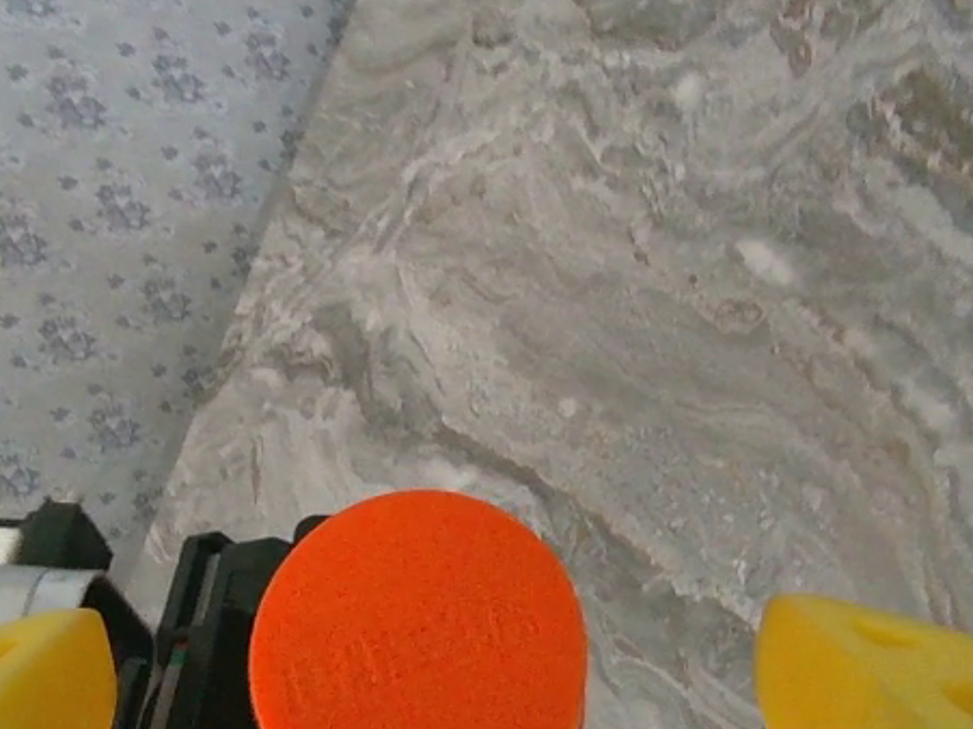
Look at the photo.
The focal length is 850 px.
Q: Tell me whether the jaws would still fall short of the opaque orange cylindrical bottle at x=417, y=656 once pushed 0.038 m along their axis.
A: No.
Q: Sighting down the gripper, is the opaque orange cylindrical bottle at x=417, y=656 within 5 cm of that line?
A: Yes.
